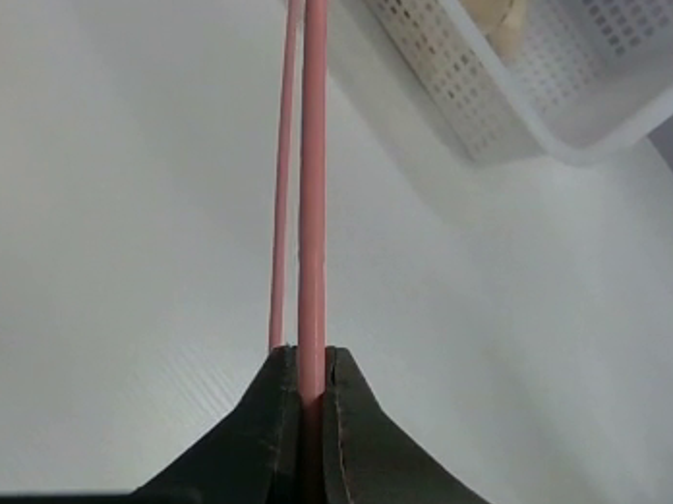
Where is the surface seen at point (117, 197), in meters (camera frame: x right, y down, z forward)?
(-0.133, -0.033, 0.454)

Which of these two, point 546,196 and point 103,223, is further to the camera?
point 546,196

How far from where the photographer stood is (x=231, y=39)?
0.521 m

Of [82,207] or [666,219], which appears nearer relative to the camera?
[82,207]

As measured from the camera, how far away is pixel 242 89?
51.5cm

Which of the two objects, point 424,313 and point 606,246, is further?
point 606,246

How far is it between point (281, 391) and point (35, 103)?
392mm

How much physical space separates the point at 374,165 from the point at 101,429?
0.852ft

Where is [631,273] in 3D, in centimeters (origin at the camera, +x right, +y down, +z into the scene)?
(24.0, 1.7, 62.3)

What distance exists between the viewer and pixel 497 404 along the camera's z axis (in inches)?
20.84

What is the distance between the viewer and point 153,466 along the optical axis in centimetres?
41.7

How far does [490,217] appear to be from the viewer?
57.5cm

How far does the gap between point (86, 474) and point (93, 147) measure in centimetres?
19.3

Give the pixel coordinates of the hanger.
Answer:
(312,97)

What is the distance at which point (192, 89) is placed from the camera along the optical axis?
0.497 meters

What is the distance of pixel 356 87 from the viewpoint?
1.825 ft

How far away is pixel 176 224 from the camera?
0.465 meters

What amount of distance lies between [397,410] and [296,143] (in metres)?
0.191
